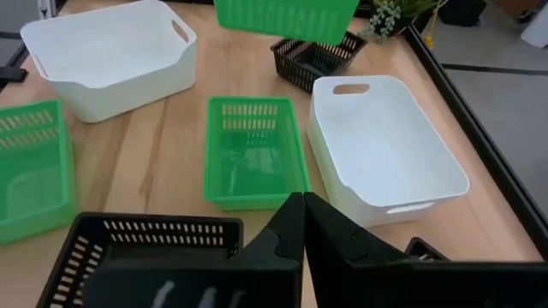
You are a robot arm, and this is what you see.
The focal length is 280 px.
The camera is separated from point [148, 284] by 3.6 centimeters.
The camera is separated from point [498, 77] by 197.8 centimeters.
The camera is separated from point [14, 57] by 42.9 centimeters.
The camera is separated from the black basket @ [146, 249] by 28.3 centimeters.
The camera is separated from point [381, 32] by 57.5 centimeters.
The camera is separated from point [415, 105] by 36.0 centimeters.
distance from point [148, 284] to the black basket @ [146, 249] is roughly 28.3 centimeters
